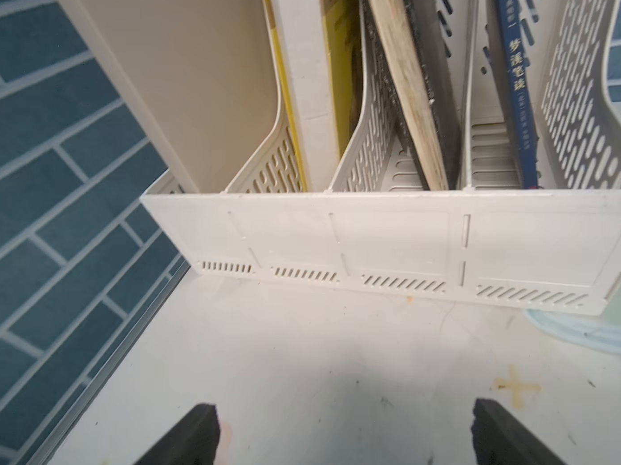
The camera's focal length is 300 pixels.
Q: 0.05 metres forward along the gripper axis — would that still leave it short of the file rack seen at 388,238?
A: yes
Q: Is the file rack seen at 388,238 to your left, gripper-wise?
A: no
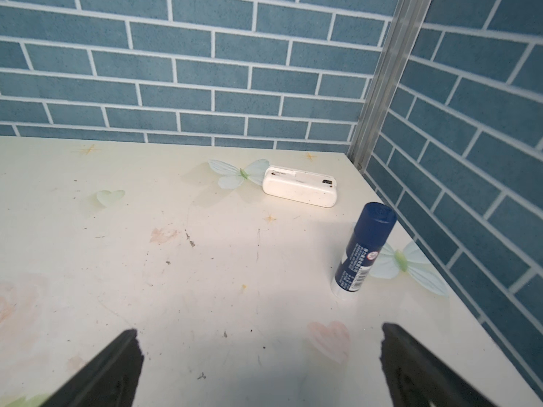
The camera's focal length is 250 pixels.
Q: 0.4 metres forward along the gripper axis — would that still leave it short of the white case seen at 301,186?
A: no
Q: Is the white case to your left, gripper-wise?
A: no
